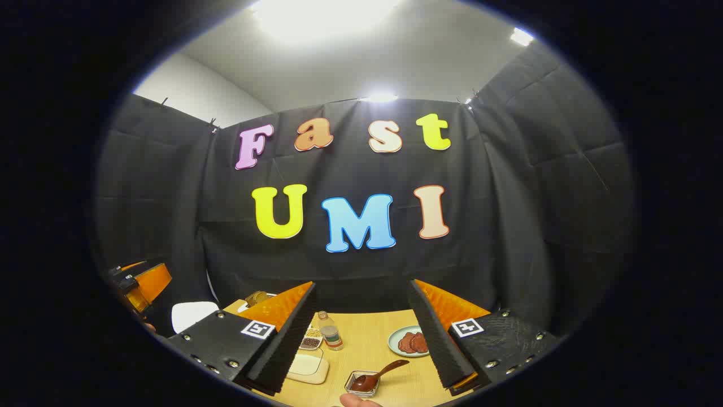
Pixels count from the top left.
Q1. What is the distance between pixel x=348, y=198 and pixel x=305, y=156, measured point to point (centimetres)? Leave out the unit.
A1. 36.8

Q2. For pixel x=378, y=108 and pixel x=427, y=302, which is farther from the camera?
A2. pixel x=378, y=108

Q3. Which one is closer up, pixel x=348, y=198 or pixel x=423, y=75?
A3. pixel x=348, y=198

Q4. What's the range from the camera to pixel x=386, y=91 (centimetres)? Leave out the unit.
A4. 212.6

